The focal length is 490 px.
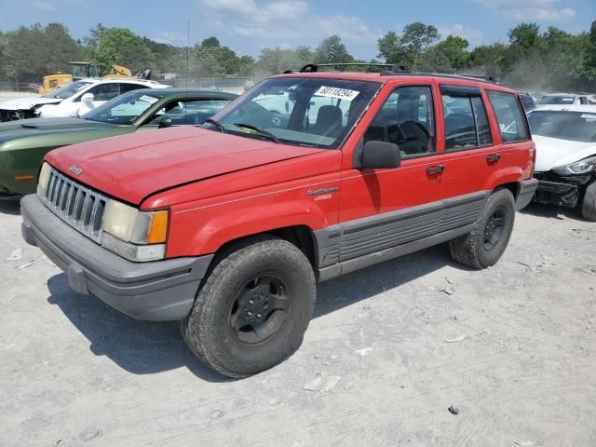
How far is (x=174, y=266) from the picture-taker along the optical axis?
8.30ft

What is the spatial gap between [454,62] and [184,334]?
7997cm

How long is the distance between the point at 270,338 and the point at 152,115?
428cm

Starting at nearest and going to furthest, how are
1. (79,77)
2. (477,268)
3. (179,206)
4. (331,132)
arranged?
(179,206), (331,132), (477,268), (79,77)

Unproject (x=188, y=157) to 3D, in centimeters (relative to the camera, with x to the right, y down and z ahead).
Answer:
(-67, -40, 297)

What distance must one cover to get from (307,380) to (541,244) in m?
4.32

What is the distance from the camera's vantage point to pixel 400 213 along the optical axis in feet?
12.3

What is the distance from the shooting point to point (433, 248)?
5621 millimetres

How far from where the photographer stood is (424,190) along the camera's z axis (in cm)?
389

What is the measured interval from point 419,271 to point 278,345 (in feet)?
7.49

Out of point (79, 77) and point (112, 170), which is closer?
point (112, 170)

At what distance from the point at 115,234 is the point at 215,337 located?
805 millimetres

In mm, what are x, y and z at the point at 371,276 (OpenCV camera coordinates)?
(711, 512, 4742)

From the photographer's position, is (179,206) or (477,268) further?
(477,268)

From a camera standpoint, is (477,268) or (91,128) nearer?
(477,268)

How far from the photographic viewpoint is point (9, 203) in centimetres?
652

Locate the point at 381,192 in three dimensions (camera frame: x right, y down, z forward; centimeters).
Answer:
(60, -23, 352)

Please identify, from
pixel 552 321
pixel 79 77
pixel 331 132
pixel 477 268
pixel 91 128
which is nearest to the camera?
pixel 331 132

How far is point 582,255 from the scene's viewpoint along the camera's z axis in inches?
227

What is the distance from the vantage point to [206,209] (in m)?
2.61

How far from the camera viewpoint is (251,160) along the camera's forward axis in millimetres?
2943

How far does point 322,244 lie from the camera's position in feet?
10.6

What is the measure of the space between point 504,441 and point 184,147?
2574 mm
